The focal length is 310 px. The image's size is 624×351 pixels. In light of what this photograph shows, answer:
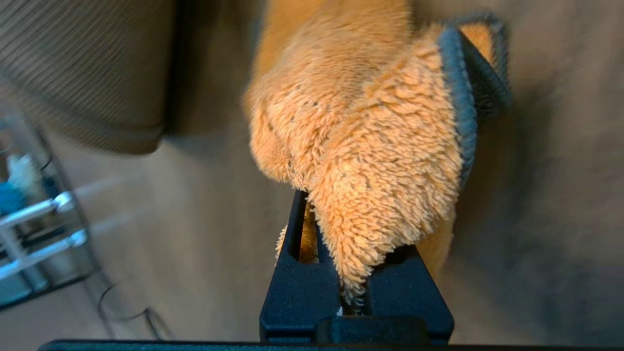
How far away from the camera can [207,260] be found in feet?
1.338

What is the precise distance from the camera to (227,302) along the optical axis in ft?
1.365

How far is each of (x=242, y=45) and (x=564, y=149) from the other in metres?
0.187

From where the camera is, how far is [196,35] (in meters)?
0.233

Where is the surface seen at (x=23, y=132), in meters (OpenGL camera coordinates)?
(-0.981, 0.157, -1.042)

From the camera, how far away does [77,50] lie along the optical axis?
6.98 inches

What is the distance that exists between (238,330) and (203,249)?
12.6cm

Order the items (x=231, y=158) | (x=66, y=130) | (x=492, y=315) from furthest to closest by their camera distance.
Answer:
(x=231, y=158) → (x=66, y=130) → (x=492, y=315)

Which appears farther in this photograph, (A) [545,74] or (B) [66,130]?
(B) [66,130]

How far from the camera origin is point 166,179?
387 mm

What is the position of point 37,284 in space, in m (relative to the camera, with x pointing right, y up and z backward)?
(-1.349, -0.522, -1.509)

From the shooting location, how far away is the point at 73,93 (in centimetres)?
19.4

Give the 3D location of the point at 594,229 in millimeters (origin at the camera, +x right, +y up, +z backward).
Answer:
(114, -21, -124)

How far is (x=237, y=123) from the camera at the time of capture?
0.246 meters

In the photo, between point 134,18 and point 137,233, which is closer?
point 134,18

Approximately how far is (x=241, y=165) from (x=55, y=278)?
187.6 centimetres

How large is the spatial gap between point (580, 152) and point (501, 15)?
2.36 inches

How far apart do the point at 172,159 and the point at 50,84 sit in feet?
0.560

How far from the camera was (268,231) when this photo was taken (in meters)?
0.282

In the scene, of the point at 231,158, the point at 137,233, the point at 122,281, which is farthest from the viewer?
the point at 122,281

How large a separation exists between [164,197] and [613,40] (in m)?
0.442

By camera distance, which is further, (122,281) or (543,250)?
(122,281)

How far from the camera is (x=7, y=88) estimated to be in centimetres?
18.2
